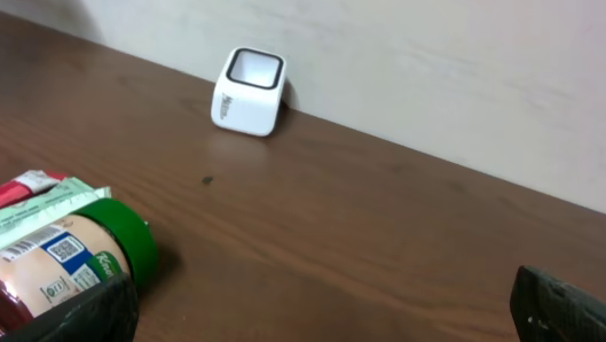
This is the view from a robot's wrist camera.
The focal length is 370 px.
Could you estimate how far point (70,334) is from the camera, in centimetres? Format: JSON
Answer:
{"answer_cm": 7.4}
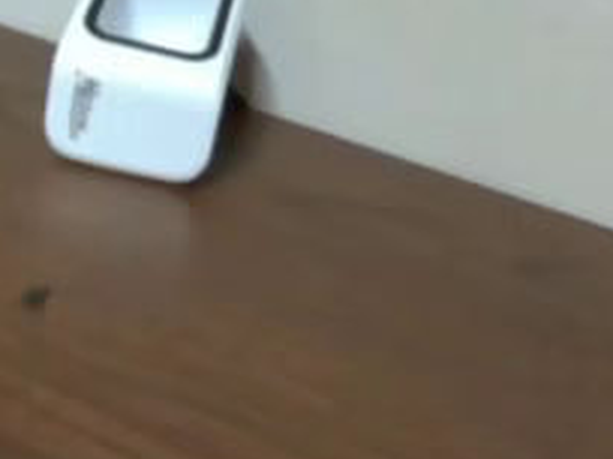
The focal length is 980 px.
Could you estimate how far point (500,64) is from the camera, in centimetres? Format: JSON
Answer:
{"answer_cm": 57.6}
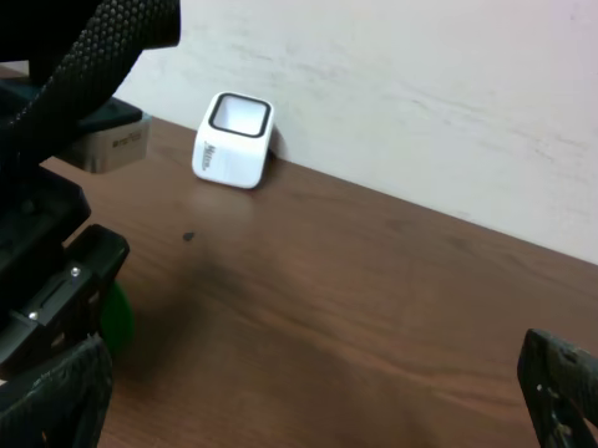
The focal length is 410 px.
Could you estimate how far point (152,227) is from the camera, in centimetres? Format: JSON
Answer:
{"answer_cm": 40.8}
